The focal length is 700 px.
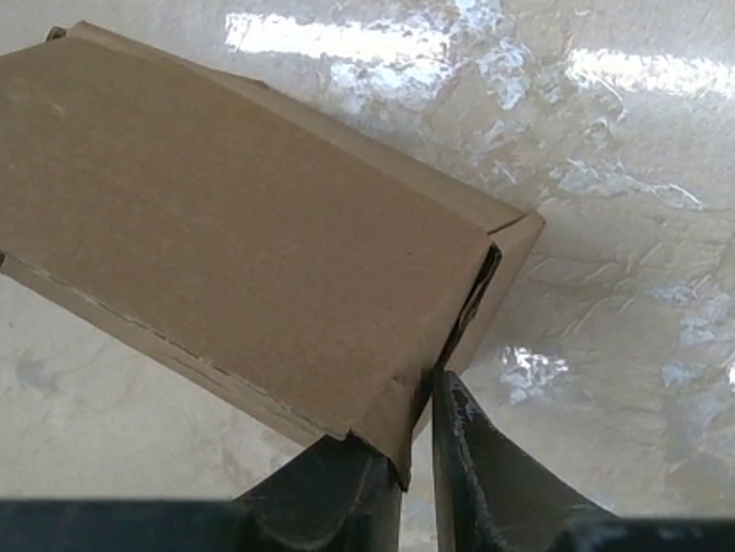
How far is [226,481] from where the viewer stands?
28.7 centimetres

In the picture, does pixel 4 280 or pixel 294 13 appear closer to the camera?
pixel 294 13

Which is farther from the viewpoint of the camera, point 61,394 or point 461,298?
point 61,394

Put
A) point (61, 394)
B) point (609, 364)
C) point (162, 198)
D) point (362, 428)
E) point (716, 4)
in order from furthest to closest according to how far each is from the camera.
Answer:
point (61, 394), point (609, 364), point (716, 4), point (162, 198), point (362, 428)

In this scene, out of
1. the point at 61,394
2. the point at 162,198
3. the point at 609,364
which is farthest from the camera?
the point at 61,394

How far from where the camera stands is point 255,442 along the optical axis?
11.03 inches

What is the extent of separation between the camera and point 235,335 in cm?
11.5

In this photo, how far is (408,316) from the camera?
125 mm

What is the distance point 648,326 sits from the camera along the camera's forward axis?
224 millimetres

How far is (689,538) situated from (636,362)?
0.688 feet

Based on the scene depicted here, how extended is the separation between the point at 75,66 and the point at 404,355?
3.71 inches

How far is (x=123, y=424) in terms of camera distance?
0.300 meters

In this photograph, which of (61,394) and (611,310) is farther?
(61,394)

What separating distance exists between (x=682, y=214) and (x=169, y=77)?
0.511 feet

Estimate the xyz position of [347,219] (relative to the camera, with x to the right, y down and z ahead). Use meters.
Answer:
(-0.004, -0.011, 0.138)

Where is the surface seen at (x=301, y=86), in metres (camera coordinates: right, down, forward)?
(-0.023, -0.067, 0.251)

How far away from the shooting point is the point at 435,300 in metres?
0.128

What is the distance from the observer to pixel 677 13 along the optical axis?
0.683 ft

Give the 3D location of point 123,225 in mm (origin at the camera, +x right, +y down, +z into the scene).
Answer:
(-42, -9, 126)

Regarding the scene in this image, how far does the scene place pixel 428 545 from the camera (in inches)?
10.33

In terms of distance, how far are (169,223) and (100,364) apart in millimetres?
193

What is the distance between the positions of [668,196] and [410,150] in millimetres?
86

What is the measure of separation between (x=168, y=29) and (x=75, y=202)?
160 mm
